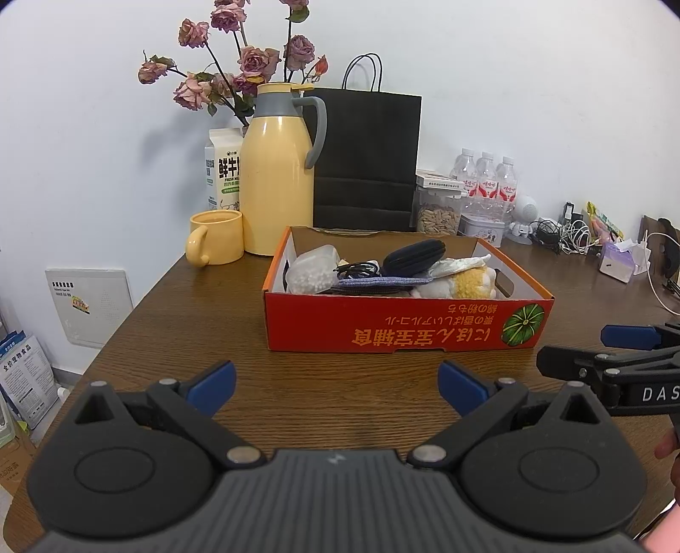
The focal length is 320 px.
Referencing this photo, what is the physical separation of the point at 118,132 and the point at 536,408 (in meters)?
1.00

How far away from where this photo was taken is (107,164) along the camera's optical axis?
0.69 meters

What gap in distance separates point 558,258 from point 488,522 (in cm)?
85.8

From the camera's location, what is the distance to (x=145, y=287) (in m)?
0.87

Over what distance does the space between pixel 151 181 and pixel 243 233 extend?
42.5cm

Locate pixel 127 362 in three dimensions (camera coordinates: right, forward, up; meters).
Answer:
(-0.228, 0.282, -0.085)

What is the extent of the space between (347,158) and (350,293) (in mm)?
394

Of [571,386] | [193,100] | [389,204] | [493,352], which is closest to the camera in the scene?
[571,386]

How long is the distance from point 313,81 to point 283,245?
11.99 inches

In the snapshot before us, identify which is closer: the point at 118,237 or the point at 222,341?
the point at 222,341

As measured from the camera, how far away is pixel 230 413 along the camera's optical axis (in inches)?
9.60

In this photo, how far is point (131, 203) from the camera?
75.0cm

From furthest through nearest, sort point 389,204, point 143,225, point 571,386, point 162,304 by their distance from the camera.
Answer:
point 143,225 → point 389,204 → point 162,304 → point 571,386

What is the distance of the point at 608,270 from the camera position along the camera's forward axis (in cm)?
60.2

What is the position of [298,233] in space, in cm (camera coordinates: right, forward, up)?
(-6.2, 49.7, 8.0)

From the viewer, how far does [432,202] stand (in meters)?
0.67

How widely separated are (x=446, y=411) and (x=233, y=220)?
433 mm

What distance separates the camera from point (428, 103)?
0.68 metres

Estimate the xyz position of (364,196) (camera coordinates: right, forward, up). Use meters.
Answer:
(0.059, 0.672, 0.191)

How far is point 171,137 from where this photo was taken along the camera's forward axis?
684 millimetres

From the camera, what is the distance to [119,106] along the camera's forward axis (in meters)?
0.62

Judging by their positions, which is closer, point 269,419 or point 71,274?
point 269,419

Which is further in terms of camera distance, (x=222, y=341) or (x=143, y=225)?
(x=143, y=225)
